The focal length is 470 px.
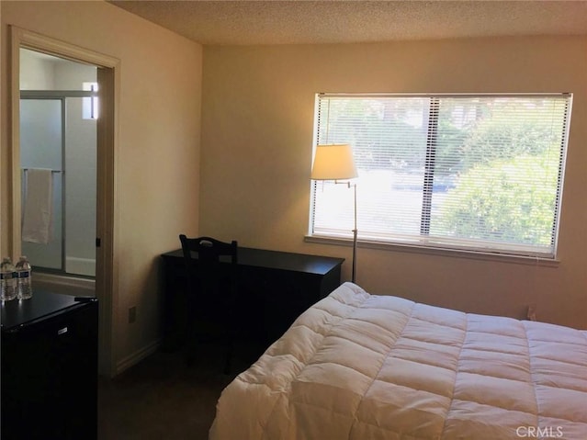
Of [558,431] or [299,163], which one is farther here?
[299,163]

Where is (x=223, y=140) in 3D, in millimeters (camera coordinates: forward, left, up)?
(3907, 578, 662)

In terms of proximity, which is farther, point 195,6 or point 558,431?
point 195,6

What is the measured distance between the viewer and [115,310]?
3.18 meters

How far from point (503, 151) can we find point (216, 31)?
221cm

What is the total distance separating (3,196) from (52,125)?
2.68m

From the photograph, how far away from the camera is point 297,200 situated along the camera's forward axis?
12.3 ft

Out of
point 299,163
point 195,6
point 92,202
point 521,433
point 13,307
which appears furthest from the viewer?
point 92,202

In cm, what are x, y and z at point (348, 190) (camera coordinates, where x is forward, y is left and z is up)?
(369, -43, 23)

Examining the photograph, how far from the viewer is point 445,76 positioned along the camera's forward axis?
10.9ft

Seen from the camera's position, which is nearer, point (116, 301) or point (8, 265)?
point (8, 265)

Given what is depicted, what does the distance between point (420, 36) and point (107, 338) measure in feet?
9.72

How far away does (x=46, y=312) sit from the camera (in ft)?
6.23

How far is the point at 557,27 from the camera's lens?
2908 mm

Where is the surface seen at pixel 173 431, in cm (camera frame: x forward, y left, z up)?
(258, 66, -115)

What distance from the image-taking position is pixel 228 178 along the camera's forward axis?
393cm

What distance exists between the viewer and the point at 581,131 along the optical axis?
3094 millimetres

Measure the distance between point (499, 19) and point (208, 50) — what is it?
2.19 metres

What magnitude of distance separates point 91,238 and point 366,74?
3.13 metres

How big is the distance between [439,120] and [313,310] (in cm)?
187

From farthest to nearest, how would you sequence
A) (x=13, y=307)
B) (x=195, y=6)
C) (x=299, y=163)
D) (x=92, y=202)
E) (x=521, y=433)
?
1. (x=92, y=202)
2. (x=299, y=163)
3. (x=195, y=6)
4. (x=13, y=307)
5. (x=521, y=433)

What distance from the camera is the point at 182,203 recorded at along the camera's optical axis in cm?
381

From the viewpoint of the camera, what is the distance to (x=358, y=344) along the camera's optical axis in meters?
1.96
